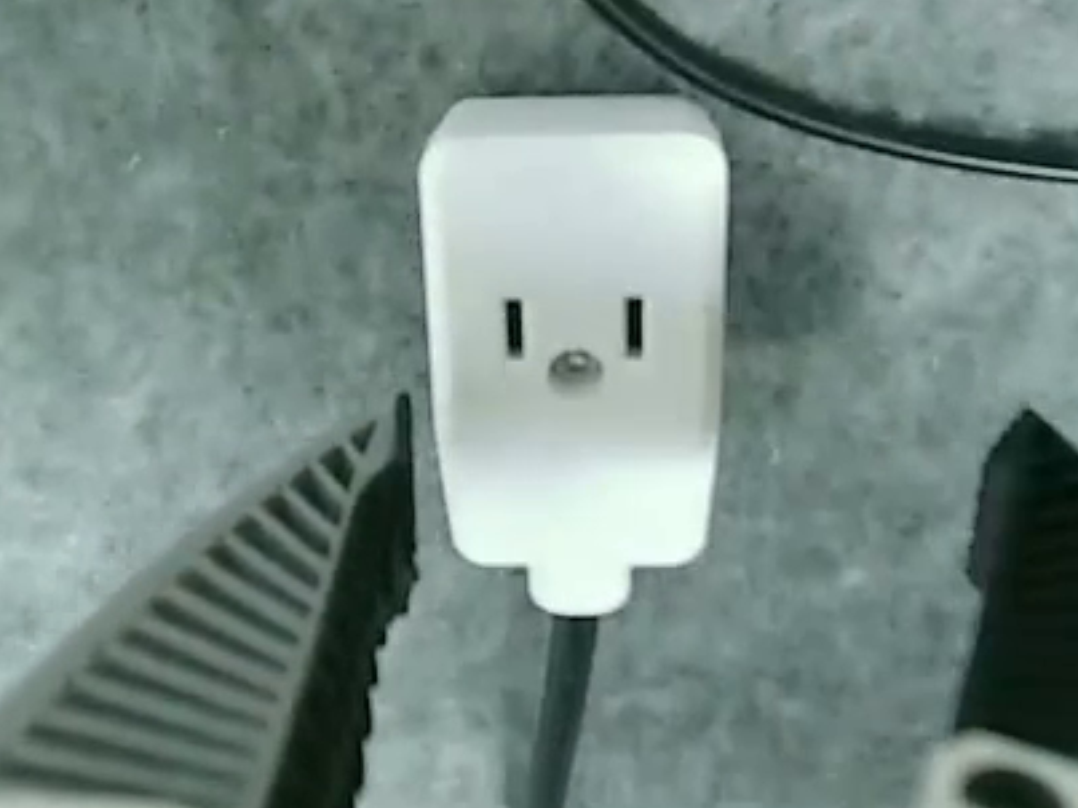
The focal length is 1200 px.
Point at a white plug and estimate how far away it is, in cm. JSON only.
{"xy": [576, 212], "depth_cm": 11.7}
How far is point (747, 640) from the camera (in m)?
0.159
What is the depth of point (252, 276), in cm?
14.4
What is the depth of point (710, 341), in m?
0.122
